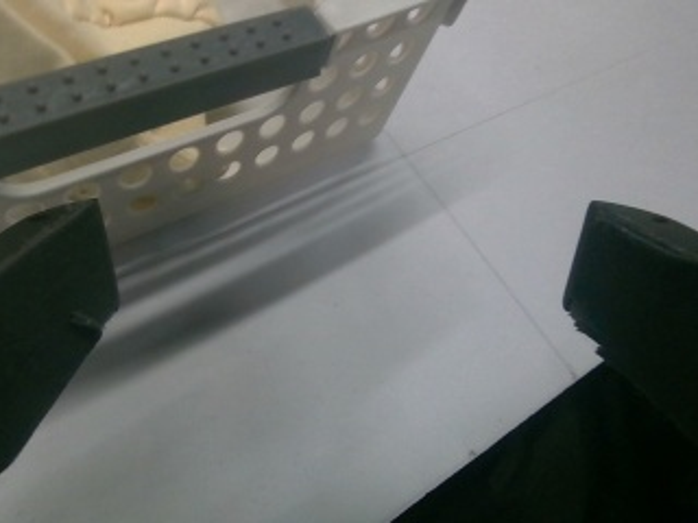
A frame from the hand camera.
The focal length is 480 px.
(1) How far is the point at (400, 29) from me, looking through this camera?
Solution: 13.8 centimetres
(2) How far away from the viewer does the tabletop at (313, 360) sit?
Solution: 15.4 centimetres
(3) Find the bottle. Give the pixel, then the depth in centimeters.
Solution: I don't see a bottle.
